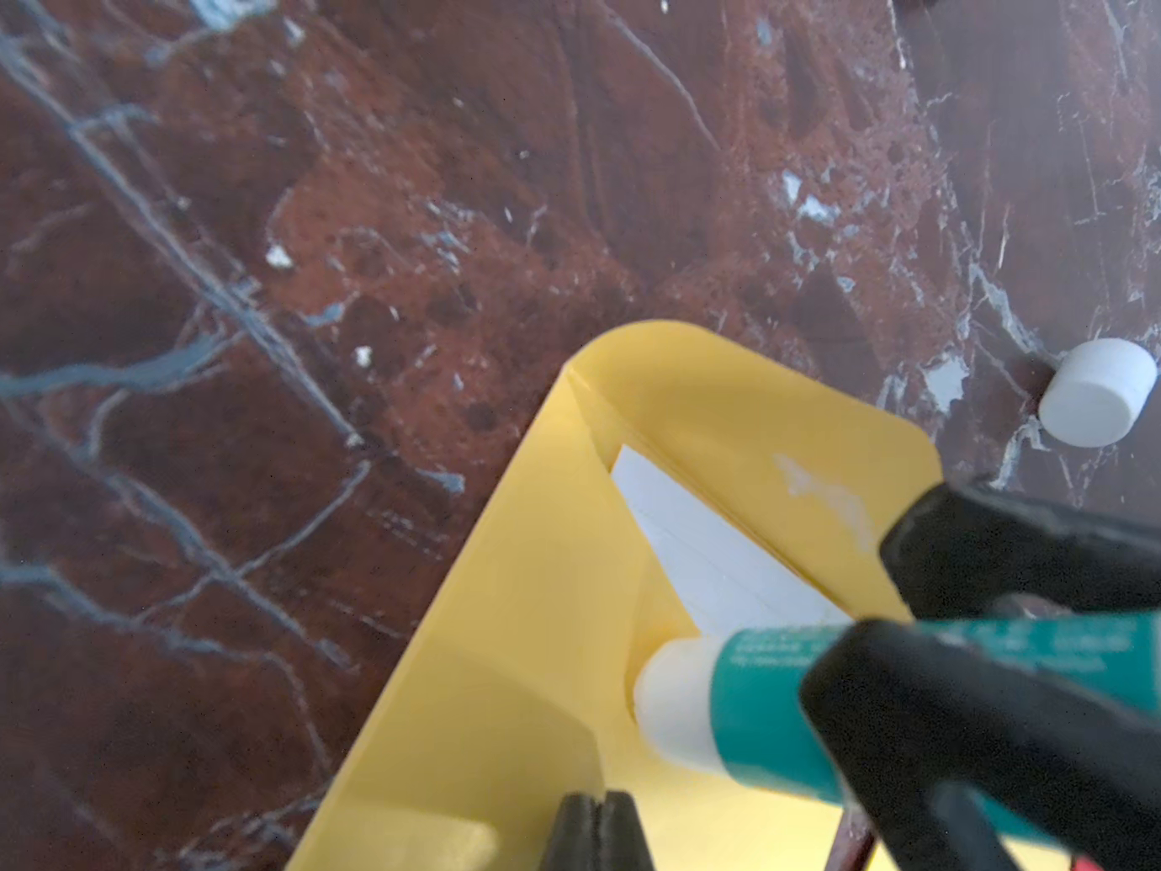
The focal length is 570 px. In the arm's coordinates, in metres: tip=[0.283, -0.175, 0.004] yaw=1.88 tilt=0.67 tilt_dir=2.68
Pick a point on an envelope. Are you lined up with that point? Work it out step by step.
Envelope: pixel (491, 629)
Where the gripper would land, going straight down: (580, 807)
Offset right in the picture: about -0.016 m
Offset up in the picture: about 0.031 m
Picture right, in the arm's axes = (cos(yaw), sin(yaw)) = (cos(1.88), sin(1.88)) = (-0.304, 0.953)
Picture up, in the arm's axes = (-sin(yaw), cos(yaw)) = (-0.953, -0.304)
Move = offset right * picture right + offset up * picture up = -0.016 * (-0.304, 0.953) + 0.031 * (-0.953, -0.304) = (-0.025, -0.025) m
Goal = tip + move = (0.283, -0.175) + (-0.025, -0.025) = (0.258, -0.200) m
Distance to move = sqrt((-0.025)^2 + (-0.025)^2) = 0.035 m
Lined up (within 0.02 m)? 0.035 >= 0.02, so no
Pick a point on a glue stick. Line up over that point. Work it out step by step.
Glue stick: pixel (760, 700)
Where the gripper would land, going straight down: (580, 807)
Offset right in the picture: about 0.013 m
Offset up in the picture: about 0.024 m
Picture right, in the arm's axes = (cos(yaw), sin(yaw)) = (cos(1.88), sin(1.88)) = (-0.304, 0.953)
Picture up, in the arm's axes = (-sin(yaw), cos(yaw)) = (-0.953, -0.304)
Move = offset right * picture right + offset up * picture up = 0.013 * (-0.304, 0.953) + 0.024 * (-0.953, -0.304) = (-0.027, 0.005) m
Goal = tip + move = (0.283, -0.175) + (-0.027, 0.005) = (0.256, -0.170) m
Distance to move = sqrt((-0.027)^2 + 0.005^2) = 0.027 m
Already lined up (within 0.02 m)? 0.027 >= 0.02, so no
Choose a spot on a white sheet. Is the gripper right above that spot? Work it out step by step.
White sheet: pixel (701, 543)
Where the gripper would land, going straight down: (580, 807)
Offset right in the picture: about 0.027 m
Offset up in the picture: about 0.043 m
Picture right, in the arm's axes = (cos(yaw), sin(yaw)) = (cos(1.88), sin(1.88)) = (-0.304, 0.953)
Picture up, in the arm's axes = (-sin(yaw), cos(yaw)) = (-0.953, -0.304)
Move = offset right * picture right + offset up * picture up = 0.027 * (-0.304, 0.953) + 0.043 * (-0.953, -0.304) = (-0.049, 0.013) m
Goal = tip + move = (0.283, -0.175) + (-0.049, 0.013) = (0.234, -0.162) m
Distance to move = sqrt((-0.049)^2 + 0.013^2) = 0.051 m
Lined up (within 0.02 m)? 0.051 >= 0.02, so no
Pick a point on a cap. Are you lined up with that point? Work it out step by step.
Cap: pixel (1098, 398)
Where the gripper would land, going straight down: (580, 807)
Offset right in the picture: about 0.167 m
Offset up in the picture: about 0.078 m
Picture right, in the arm's axes = (cos(yaw), sin(yaw)) = (cos(1.88), sin(1.88)) = (-0.304, 0.953)
Picture up, in the arm's axes = (-sin(yaw), cos(yaw)) = (-0.953, -0.304)
Move = offset right * picture right + offset up * picture up = 0.167 * (-0.304, 0.953) + 0.078 * (-0.953, -0.304) = (-0.125, 0.135) m
Goal = tip + move = (0.283, -0.175) + (-0.125, 0.135) = (0.158, -0.040) m
Distance to move = sqrt((-0.125)^2 + 0.135^2) = 0.184 m
Lined up (within 0.02 m)? 0.184 >= 0.02, so no
